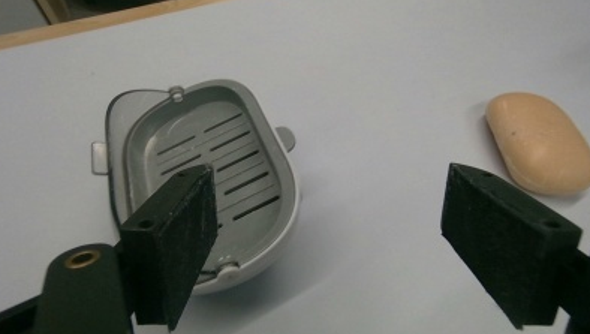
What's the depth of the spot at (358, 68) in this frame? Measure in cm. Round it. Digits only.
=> 30
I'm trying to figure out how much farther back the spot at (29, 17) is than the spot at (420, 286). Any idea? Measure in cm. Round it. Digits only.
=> 85
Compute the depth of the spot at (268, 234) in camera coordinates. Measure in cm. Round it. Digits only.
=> 14
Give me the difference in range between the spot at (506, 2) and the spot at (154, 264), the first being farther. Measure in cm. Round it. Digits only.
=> 33
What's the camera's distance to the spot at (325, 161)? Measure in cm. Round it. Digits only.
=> 23
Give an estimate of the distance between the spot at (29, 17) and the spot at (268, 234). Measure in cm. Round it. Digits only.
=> 132
